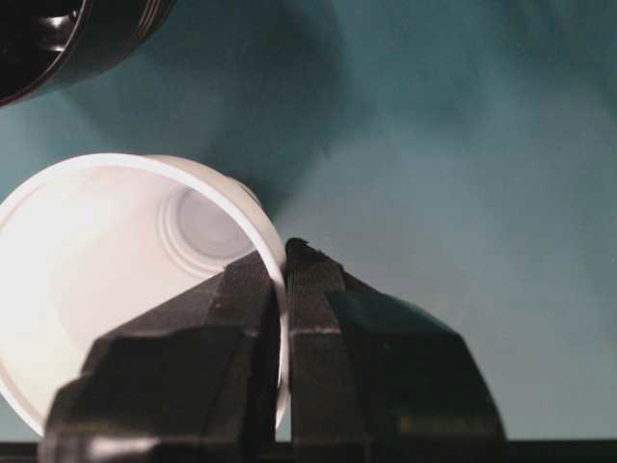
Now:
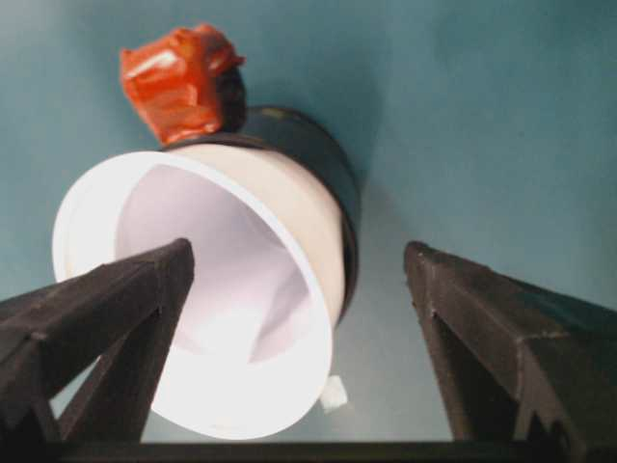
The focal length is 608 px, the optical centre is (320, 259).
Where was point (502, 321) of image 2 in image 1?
on the gripper
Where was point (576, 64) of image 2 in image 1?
out of view
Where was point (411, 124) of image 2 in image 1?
out of view
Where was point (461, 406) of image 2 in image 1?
on the gripper
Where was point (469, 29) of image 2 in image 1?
out of view
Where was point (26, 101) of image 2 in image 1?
out of view
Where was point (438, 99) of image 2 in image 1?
out of view
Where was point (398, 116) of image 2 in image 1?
out of view
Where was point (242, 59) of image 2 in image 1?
out of view
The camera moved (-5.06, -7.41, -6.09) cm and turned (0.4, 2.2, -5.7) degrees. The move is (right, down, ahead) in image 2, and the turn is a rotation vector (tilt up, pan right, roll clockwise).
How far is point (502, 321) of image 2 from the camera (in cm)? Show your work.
In image 1: it moves with the camera, so can't triangulate
Estimated depth ≈ 7.5 cm
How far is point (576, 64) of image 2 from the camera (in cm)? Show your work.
In image 1: out of view, so can't triangulate
Estimated depth ≈ 20.6 cm
